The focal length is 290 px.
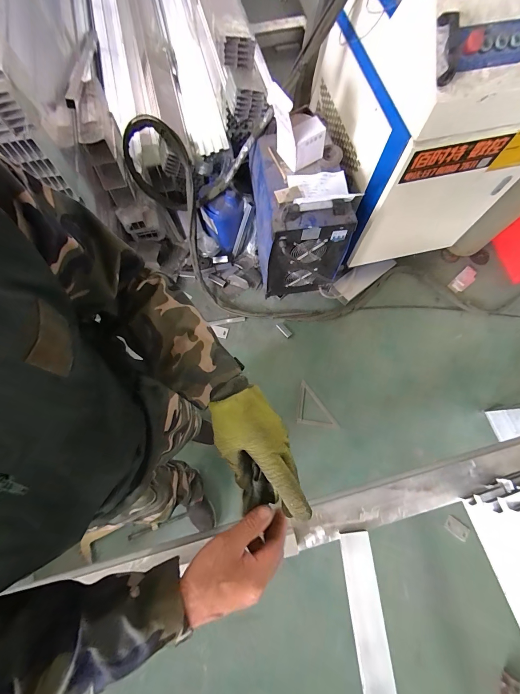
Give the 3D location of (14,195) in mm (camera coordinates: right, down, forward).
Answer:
(-183, -113, 220)

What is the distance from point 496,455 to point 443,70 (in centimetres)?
106.0

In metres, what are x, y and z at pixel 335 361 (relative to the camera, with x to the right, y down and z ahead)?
(0.365, 0.067, 1.422)

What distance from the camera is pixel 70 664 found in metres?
0.263

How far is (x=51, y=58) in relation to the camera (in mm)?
1073

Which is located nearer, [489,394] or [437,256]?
[489,394]

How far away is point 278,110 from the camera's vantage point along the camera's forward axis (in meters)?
0.897

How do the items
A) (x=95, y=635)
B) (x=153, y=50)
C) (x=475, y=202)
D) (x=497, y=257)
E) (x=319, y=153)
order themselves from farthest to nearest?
(x=497, y=257)
(x=153, y=50)
(x=475, y=202)
(x=319, y=153)
(x=95, y=635)

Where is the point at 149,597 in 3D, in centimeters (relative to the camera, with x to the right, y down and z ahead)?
(-11.2, 25.4, 30.0)

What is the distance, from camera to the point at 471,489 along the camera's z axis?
2.842 feet

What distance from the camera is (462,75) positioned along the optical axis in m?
0.712

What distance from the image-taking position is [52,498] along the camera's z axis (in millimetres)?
278

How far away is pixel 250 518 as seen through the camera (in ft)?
1.128

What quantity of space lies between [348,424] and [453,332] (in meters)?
0.718

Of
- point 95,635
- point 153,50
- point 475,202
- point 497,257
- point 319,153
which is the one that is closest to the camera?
point 95,635

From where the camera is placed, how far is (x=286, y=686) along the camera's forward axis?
3.604 feet

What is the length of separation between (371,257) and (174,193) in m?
0.989

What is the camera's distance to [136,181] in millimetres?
1366

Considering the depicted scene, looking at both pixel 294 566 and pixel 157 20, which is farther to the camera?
pixel 157 20

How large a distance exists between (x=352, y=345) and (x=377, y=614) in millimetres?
976

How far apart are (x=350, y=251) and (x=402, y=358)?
57.2 cm

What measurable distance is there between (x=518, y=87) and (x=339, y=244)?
57.9 centimetres

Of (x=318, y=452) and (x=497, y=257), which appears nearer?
(x=318, y=452)
